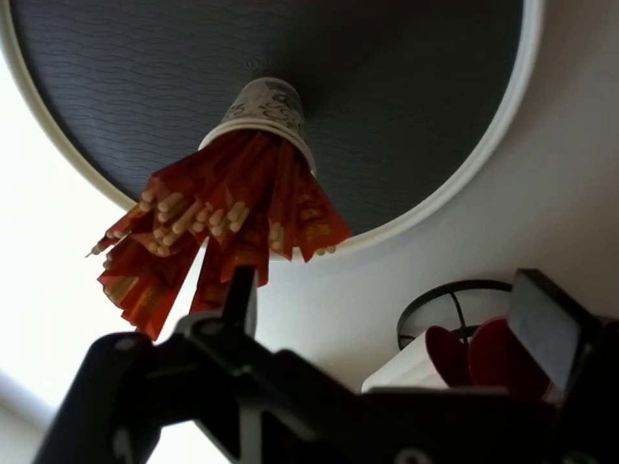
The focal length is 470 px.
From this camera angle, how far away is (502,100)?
0.420 metres

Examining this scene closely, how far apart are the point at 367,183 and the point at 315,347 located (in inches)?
11.77

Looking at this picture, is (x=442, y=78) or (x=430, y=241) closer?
(x=442, y=78)

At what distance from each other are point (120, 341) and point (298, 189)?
192 millimetres

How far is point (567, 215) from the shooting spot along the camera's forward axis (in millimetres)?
520

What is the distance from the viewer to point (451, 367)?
1.644 feet

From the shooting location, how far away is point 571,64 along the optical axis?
0.419 metres

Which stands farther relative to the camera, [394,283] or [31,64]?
[394,283]

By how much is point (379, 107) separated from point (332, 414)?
0.384 m

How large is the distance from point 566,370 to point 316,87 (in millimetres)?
343

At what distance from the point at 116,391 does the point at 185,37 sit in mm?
377

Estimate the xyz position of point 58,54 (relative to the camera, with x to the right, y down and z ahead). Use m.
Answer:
(-0.226, -0.160, 0.420)

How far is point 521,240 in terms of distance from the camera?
0.543 meters

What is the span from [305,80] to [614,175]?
1.076 ft

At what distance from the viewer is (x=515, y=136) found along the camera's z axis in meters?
0.463

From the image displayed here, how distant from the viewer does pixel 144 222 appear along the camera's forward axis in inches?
9.13

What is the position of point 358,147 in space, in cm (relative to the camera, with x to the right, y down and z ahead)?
(4.7, -8.1, 45.7)

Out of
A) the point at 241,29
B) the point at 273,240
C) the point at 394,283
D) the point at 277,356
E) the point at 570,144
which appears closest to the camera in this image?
the point at 277,356

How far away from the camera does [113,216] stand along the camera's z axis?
54.2 cm

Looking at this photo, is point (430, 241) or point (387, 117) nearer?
point (387, 117)

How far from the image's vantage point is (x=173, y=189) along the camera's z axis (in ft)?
0.745

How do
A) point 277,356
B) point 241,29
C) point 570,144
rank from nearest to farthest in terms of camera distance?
point 277,356 → point 241,29 → point 570,144

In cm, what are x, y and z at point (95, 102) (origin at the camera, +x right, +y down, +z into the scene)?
(-20.5, -12.4, 44.7)
